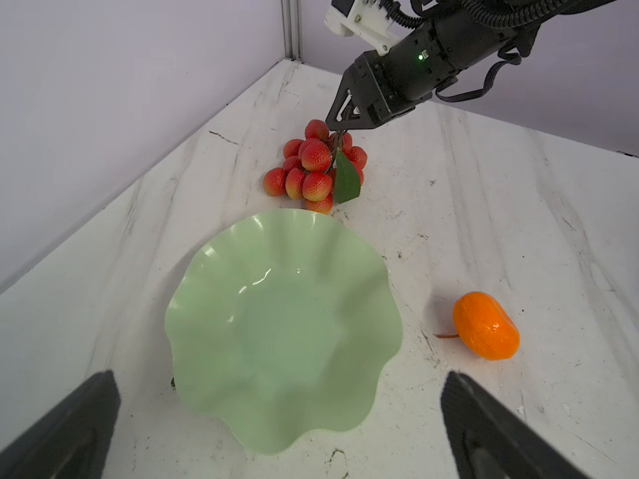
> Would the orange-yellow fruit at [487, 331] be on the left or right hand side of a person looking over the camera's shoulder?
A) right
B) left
A
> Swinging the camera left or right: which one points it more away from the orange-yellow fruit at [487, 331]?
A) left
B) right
A
